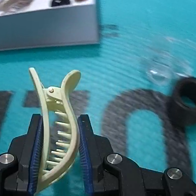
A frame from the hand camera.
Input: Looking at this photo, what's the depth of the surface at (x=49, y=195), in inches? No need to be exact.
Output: Roughly 6in.
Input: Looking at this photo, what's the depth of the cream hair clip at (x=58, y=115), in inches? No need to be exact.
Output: Roughly 4in.
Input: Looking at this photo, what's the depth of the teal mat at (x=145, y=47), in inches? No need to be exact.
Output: Roughly 10in.
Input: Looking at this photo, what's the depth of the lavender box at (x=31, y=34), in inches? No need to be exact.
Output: Roughly 10in.
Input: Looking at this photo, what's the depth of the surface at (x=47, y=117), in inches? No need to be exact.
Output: Roughly 4in.
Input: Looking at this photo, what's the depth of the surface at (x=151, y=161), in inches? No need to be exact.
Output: Roughly 6in.
